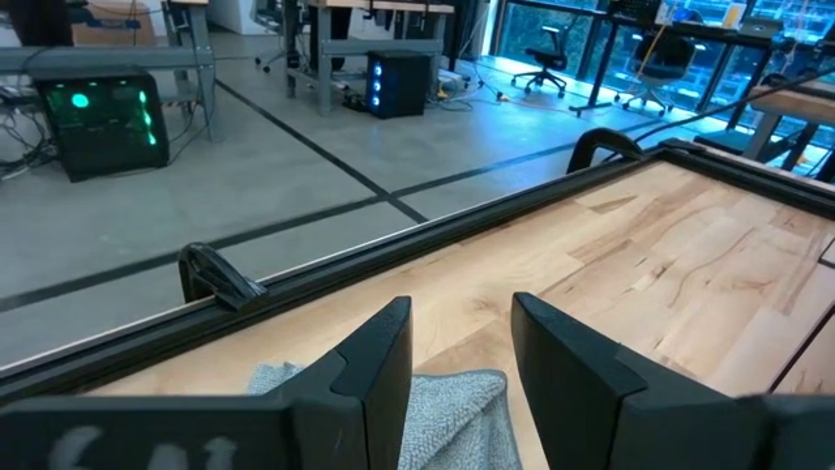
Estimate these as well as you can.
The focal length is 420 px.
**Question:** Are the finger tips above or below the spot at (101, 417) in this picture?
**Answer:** above

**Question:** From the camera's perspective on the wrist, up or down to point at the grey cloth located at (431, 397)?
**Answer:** down

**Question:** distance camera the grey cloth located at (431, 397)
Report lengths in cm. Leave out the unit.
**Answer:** 23.8

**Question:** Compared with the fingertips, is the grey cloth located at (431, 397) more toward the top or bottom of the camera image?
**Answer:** bottom

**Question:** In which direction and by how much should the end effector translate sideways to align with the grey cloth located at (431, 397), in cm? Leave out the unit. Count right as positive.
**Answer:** -0.5

